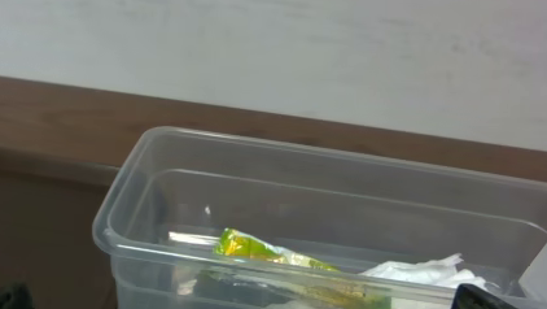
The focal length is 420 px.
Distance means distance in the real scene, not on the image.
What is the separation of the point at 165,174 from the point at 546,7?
0.542m

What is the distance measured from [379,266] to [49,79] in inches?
20.69

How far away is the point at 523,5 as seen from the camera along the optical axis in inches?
22.44

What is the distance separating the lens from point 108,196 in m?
0.216

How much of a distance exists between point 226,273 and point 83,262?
162 millimetres

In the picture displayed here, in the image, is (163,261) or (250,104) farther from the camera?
(250,104)

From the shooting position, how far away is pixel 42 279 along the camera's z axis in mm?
285

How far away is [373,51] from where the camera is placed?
1.945 ft

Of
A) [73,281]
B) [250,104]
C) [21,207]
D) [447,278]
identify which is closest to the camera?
[73,281]

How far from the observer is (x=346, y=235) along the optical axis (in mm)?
348

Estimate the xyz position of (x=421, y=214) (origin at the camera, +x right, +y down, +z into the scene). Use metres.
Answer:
(0.115, 0.047, 0.337)

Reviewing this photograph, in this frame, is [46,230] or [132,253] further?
[46,230]

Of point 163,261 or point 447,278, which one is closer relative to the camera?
point 163,261

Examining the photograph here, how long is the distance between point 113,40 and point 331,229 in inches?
16.27

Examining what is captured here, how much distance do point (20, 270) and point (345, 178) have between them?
0.250m

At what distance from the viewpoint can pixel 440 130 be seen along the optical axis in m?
0.652

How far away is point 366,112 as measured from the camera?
24.99 inches

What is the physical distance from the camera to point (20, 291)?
8.6cm

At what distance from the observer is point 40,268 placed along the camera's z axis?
0.294 meters

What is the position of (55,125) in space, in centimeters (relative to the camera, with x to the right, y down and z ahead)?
(-26.3, -3.5, 48.6)

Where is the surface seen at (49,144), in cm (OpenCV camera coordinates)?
(-24.8, -1.1, 44.6)

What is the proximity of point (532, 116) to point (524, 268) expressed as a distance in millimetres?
378

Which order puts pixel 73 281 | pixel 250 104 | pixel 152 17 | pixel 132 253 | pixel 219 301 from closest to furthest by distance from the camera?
pixel 132 253 < pixel 219 301 < pixel 73 281 < pixel 152 17 < pixel 250 104
